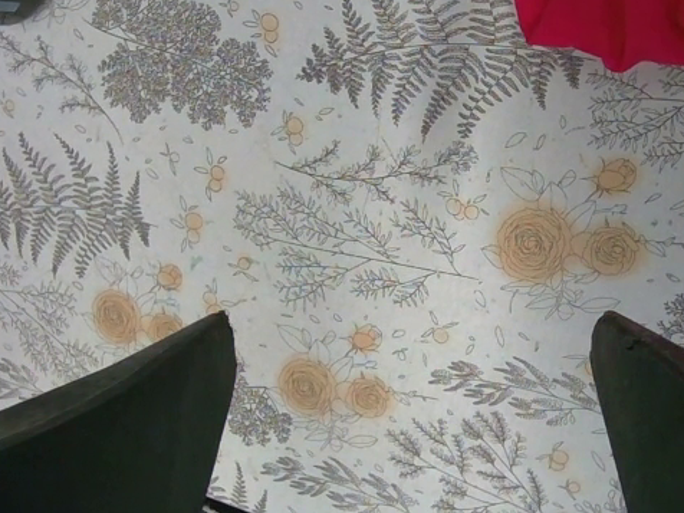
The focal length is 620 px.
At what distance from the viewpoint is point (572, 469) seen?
351 millimetres

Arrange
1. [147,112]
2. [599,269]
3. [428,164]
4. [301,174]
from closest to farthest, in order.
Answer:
[599,269] < [428,164] < [301,174] < [147,112]

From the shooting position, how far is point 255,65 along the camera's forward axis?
1.216ft

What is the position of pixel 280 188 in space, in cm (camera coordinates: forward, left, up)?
(38.2, 3.5, 4.1)

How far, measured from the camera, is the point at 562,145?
31.5 cm

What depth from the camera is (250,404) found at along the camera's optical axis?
1.396 ft

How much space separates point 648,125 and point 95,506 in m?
0.30

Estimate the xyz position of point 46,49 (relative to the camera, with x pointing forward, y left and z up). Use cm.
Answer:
(42.4, 19.0, 13.5)

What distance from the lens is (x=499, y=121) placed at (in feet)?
1.06

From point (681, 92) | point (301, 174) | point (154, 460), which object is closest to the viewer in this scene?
point (154, 460)

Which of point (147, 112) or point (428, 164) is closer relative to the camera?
point (428, 164)

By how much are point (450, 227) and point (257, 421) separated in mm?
190

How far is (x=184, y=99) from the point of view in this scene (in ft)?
1.29

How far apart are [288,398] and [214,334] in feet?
0.94

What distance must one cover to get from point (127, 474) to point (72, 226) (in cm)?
38.4

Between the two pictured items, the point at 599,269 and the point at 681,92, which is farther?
the point at 599,269

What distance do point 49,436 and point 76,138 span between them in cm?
38.8

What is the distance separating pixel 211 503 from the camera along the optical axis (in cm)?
45.8

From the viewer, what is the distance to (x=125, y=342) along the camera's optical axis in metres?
0.45

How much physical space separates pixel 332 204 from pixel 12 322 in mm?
277

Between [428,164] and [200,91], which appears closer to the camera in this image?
[428,164]

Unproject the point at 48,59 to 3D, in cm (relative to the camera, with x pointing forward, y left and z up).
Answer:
(42.6, 18.9, 12.9)

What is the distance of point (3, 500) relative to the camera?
0.235ft
